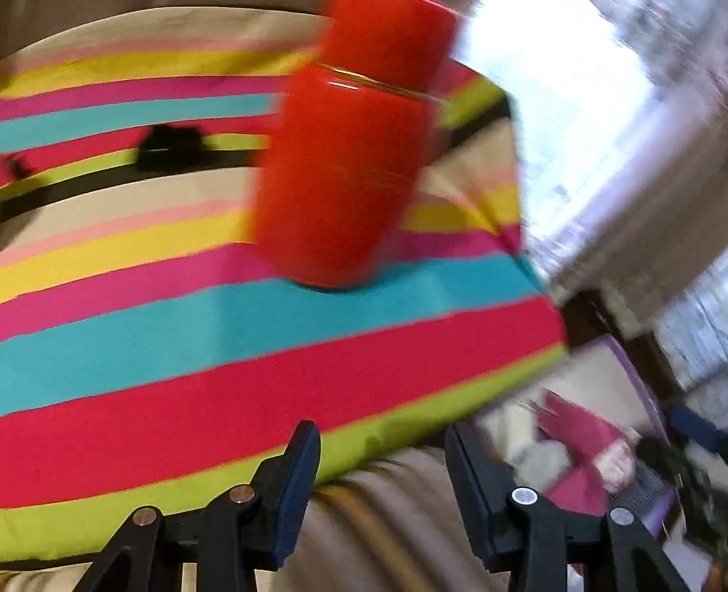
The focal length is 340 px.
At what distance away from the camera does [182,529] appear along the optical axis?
0.060 meters

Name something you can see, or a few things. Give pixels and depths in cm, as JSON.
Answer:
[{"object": "beige striped cushion", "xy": [387, 567], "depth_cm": 12.0}, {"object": "red flask", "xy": [353, 177], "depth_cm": 19.6}, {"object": "pink cloth", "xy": [576, 433], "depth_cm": 28.1}, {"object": "striped cloth", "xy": [164, 355], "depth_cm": 19.8}]

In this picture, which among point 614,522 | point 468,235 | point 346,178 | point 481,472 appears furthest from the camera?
point 468,235

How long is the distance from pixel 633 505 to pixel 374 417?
358 mm

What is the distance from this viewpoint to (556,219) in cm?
110.6

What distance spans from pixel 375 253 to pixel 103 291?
21.4cm

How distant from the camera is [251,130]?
0.405 metres

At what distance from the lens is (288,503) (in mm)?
72

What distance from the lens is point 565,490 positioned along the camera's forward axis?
22.6cm

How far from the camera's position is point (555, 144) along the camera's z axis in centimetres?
86.1

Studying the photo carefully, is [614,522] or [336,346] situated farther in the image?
[336,346]

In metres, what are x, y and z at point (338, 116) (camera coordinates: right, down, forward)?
(-0.015, -0.101, 0.173)

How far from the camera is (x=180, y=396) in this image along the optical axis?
186mm

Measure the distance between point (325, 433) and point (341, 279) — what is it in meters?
0.114

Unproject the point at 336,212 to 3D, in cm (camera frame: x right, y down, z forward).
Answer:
(-1.8, -5.3, 21.3)

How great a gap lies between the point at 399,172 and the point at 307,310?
0.121 meters

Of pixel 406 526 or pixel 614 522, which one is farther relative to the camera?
pixel 406 526

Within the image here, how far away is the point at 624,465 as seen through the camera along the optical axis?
24.5 centimetres
